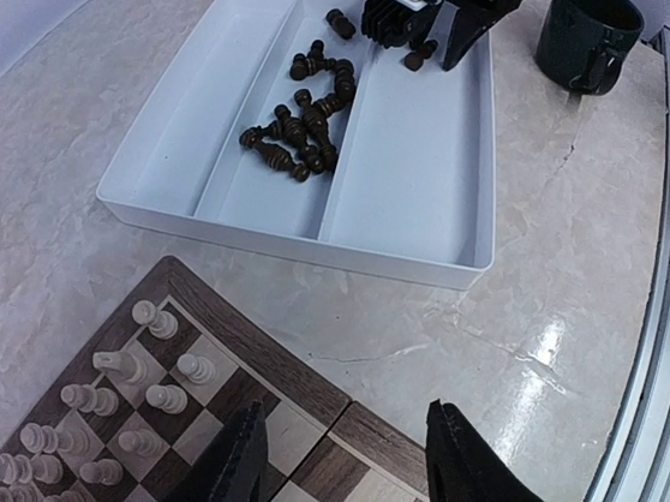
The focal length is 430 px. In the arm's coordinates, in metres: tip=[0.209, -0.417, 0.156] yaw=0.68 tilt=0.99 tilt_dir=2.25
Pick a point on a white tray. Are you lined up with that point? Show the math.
White tray: at (404, 210)
Spot straight below the gripper: (345, 434)
Offset right in the picture ≈ 0.043 m
Offset up in the picture ≈ 0.145 m
Picture right, in the arm's axes = (cos(yaw), sin(yaw)) = (cos(0.68), sin(0.68)) = (0.778, 0.629)
Picture up, in the arm's axes = (-sin(yaw), cos(yaw)) = (-0.629, 0.778)
Move = offset right × picture right + offset up × picture up = 0.043 × (0.778, 0.629) + 0.145 × (-0.629, 0.778) = (-0.058, 0.140) m
Goal = tip + move = (0.209, -0.417) + (-0.058, 0.140) = (0.151, -0.277) m
Length of the move = √((-0.058)² + 0.140²) = 0.152 m
Lined up (within 0.02 m)? 0.152 ≥ 0.02, so no
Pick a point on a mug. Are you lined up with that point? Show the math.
Mug: at (593, 27)
Spot straight below the gripper: (345, 434)
Offset right in the picture ≈ 0.213 m
Offset up in the picture ≈ 0.273 m
Picture right, in the arm's axes = (cos(yaw), sin(yaw)) = (cos(0.68), sin(0.68)) = (0.778, 0.629)
Picture up, in the arm's axes = (-sin(yaw), cos(yaw)) = (-0.629, 0.778)
Move = offset right × picture right + offset up × picture up = 0.213 × (0.778, 0.629) + 0.273 × (-0.629, 0.778) = (-0.006, 0.346) m
Goal = tip + move = (0.209, -0.417) + (-0.006, 0.346) = (0.203, -0.071) m
Length of the move = √((-0.006)² + 0.346²) = 0.346 m
Lined up (within 0.02 m)? 0.346 ≥ 0.02, so no
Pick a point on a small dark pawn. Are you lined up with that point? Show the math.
Small dark pawn: at (340, 22)
Spot straight below the gripper: (345, 434)
Offset right in the picture ≈ 0.002 m
Offset up in the picture ≈ 0.344 m
Picture right, in the arm's axes = (cos(yaw), sin(yaw)) = (cos(0.68), sin(0.68)) = (0.778, 0.629)
Picture up, in the arm's axes = (-sin(yaw), cos(yaw)) = (-0.629, 0.778)
Move = offset right × picture right + offset up × picture up = 0.002 × (0.778, 0.629) + 0.344 × (-0.629, 0.778) = (-0.215, 0.269) m
Goal = tip + move = (0.209, -0.417) + (-0.215, 0.269) = (-0.006, -0.148) m
Length of the move = √((-0.215)² + 0.269²) = 0.344 m
Lined up (within 0.02 m)? 0.344 ≥ 0.02, so no
